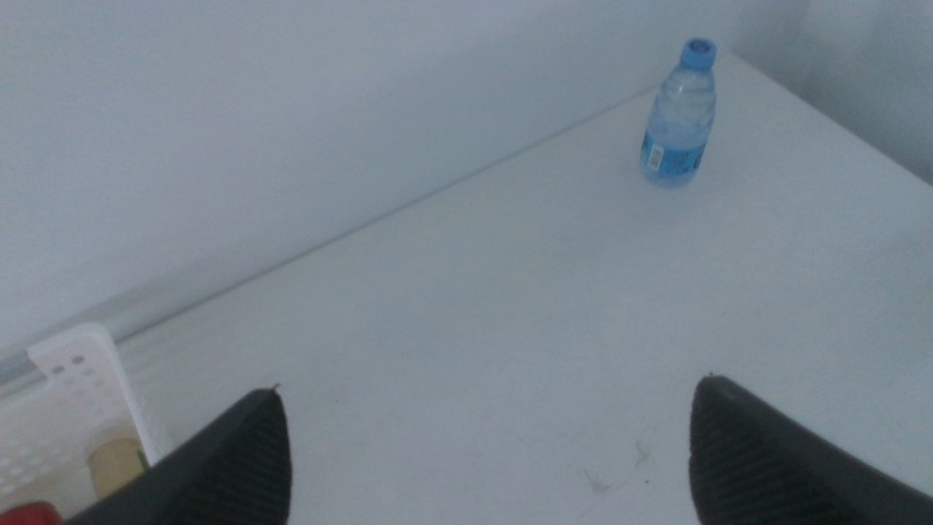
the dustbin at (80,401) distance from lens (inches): 21
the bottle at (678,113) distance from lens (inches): 27
